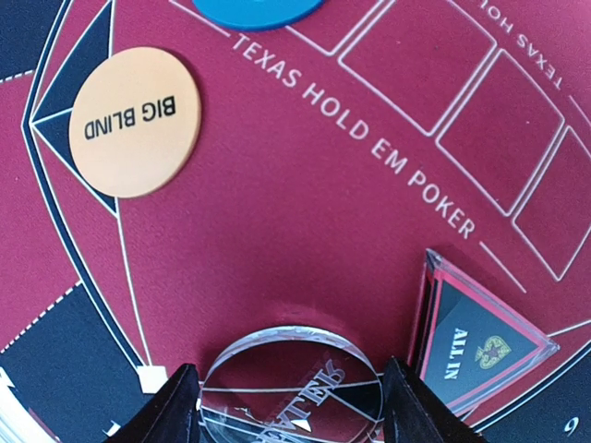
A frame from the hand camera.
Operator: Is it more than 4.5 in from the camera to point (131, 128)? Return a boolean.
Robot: False
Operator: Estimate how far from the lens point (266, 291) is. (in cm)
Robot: Roughly 9.4 cm
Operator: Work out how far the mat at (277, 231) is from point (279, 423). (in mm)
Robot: Roughly 57 mm
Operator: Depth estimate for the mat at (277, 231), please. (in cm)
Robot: Roughly 9.1 cm
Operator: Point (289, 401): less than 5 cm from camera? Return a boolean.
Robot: False
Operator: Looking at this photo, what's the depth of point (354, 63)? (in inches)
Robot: Roughly 3.3 in
